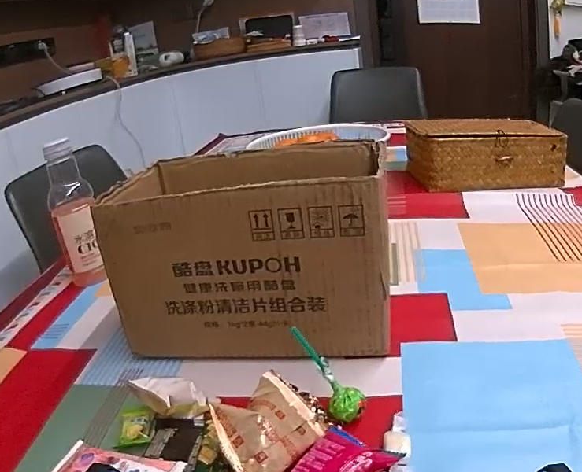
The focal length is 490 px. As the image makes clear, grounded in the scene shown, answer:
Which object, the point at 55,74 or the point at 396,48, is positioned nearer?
the point at 55,74

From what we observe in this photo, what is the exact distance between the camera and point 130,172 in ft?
6.133

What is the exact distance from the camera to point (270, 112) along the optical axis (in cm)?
226.4

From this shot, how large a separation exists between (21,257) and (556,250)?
129.6 cm

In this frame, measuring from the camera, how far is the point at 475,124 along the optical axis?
31.13 inches

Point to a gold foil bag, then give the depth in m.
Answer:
(271, 438), 0.264 m

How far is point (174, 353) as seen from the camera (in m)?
0.415

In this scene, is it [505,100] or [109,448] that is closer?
[109,448]

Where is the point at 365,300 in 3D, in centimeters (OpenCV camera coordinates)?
(5.5, 4.8, 36.0)

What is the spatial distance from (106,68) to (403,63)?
152.2 cm

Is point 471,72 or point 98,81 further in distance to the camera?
point 471,72

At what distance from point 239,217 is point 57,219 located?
0.350 meters

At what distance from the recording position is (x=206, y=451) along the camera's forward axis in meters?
0.285

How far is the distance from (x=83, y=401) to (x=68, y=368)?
66 mm

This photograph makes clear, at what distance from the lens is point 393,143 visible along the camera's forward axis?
3.644ft

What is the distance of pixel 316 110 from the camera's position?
2.226 meters

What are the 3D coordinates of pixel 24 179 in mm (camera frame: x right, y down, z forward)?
(-610, -152, 994)

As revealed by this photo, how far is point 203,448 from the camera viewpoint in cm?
28.7
